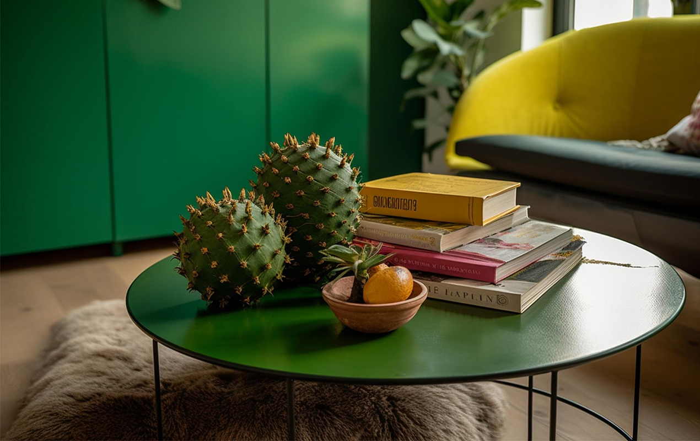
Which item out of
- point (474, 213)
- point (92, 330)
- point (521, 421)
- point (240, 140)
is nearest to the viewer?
point (474, 213)

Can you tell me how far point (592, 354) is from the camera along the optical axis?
680 millimetres

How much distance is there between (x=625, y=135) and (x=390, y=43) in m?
1.63

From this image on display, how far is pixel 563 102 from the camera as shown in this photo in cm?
259

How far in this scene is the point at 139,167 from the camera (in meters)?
2.50

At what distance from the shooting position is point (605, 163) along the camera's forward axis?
5.74 ft

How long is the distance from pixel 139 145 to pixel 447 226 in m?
1.85

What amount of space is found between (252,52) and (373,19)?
1.09m

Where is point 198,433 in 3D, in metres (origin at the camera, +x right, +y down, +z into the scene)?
(-0.26, 0.37, 1.10)

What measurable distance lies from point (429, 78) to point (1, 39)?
5.81ft

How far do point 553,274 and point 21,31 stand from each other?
2.06 meters

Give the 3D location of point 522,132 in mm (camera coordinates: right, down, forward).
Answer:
(705, -359, 2576)

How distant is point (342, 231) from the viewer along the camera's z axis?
0.95 metres

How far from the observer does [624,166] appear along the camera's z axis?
1694 millimetres

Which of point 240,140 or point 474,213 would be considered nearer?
point 474,213

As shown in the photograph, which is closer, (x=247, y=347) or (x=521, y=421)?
(x=247, y=347)

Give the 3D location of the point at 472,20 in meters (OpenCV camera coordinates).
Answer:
(0.58, -0.95, 2.98)

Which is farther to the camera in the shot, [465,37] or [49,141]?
[465,37]

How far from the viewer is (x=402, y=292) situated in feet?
2.46

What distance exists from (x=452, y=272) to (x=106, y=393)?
73 centimetres

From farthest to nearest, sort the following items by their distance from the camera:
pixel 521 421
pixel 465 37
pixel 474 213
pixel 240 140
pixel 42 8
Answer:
pixel 465 37 > pixel 240 140 > pixel 42 8 > pixel 521 421 > pixel 474 213

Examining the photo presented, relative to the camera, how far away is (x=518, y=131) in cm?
257

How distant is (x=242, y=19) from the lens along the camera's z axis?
2.65m
